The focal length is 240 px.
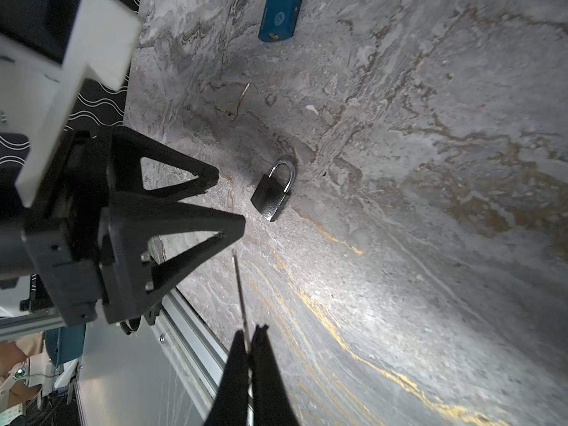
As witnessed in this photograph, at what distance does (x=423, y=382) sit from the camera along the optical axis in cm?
15.1

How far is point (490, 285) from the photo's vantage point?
0.136m

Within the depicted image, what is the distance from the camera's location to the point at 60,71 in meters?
0.078

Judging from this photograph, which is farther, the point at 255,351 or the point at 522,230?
the point at 522,230

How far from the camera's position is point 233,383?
0.218 feet

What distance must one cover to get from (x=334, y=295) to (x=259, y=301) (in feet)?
0.258

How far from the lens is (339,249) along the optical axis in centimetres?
18.4

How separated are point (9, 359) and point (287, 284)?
1.313 meters

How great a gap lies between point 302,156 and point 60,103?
0.161 metres

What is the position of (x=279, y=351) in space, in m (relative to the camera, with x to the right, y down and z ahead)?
(-0.006, 0.114, 0.213)

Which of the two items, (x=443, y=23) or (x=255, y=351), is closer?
(x=255, y=351)

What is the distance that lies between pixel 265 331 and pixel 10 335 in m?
0.626

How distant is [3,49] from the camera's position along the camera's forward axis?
6.9 cm

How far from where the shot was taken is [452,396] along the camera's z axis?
0.144 metres

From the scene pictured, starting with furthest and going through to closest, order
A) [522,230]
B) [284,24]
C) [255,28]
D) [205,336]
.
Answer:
1. [205,336]
2. [255,28]
3. [284,24]
4. [522,230]

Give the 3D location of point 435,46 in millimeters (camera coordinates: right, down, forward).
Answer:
(87, -92, 152)

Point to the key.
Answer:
(241,291)

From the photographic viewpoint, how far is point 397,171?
162 mm
